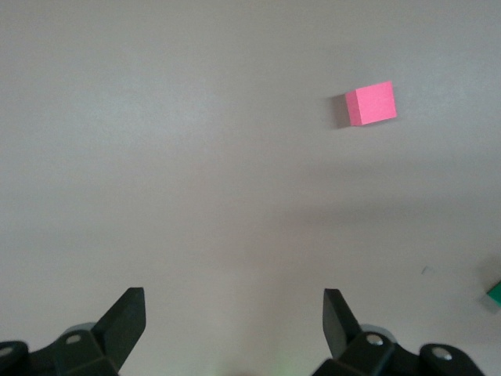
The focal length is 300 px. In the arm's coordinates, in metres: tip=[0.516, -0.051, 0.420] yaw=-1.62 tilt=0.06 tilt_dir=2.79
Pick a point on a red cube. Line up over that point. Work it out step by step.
Red cube: pixel (371, 104)
Where the gripper would land: (251, 191)
Gap right in the picture ≈ 0.203 m
Gap up in the picture ≈ 0.150 m
Picture right, in the arm's axes = (cos(yaw), sin(yaw)) = (cos(-1.62), sin(-1.62)) = (-0.049, -0.999)
Picture up, in the arm's axes = (-sin(yaw), cos(yaw)) = (0.999, -0.049)
Move = gap right × picture right + gap up × picture up = 0.203 × (-0.049, -0.999) + 0.150 × (0.999, -0.049) = (0.140, -0.210) m
Goal = tip + move = (0.516, -0.051) + (0.140, -0.210) = (0.656, -0.261) m
Length of the move = √(0.140² + (-0.210)²) = 0.252 m
Lined up before moving (within 0.02 m)? 0.252 ≥ 0.02, so no
